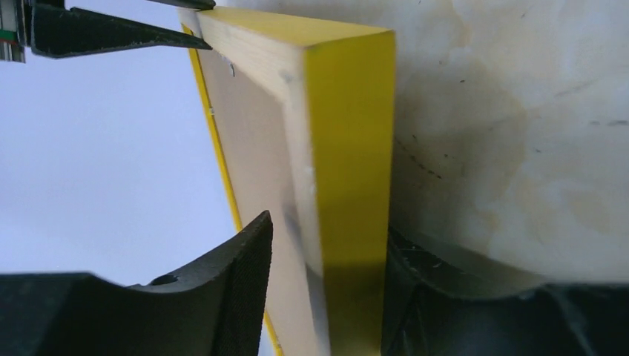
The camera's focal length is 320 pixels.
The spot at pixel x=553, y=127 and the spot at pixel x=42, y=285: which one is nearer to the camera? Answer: For the spot at pixel x=553, y=127 versus the spot at pixel x=42, y=285, closer to the camera is the spot at pixel x=42, y=285.
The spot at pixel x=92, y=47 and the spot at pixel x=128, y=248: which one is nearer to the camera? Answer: For the spot at pixel x=92, y=47 versus the spot at pixel x=128, y=248, closer to the camera is the spot at pixel x=92, y=47.
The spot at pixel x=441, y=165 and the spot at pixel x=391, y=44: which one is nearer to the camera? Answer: For the spot at pixel x=441, y=165 versus the spot at pixel x=391, y=44, closer to the camera is the spot at pixel x=391, y=44.
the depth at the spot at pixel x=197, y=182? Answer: In this image, the depth of the spot at pixel x=197, y=182 is roughly 68.7 centimeters.
